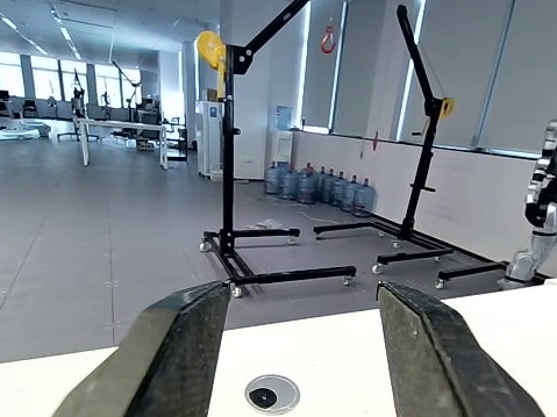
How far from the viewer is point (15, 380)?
1.125 feet

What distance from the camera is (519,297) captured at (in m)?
0.599

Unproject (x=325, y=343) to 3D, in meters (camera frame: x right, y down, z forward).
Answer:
(0.059, 0.173, 0.430)

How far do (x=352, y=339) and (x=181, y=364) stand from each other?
0.415 meters

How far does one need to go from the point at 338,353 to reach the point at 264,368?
96 millimetres

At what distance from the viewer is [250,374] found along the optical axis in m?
0.367

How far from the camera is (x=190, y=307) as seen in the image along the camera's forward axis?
76 millimetres

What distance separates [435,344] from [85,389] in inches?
2.38

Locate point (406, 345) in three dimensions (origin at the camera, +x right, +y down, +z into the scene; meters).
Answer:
(0.028, 0.030, 0.072)

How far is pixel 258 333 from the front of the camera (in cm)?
44.0

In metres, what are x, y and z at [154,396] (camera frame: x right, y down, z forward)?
(-0.021, 0.031, 0.057)

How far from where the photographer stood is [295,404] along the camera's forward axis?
0.328 metres

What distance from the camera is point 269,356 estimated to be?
1.307 ft

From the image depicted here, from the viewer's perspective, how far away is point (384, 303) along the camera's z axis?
0.291ft

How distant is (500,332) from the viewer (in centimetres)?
48.2

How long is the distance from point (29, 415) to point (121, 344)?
340 mm
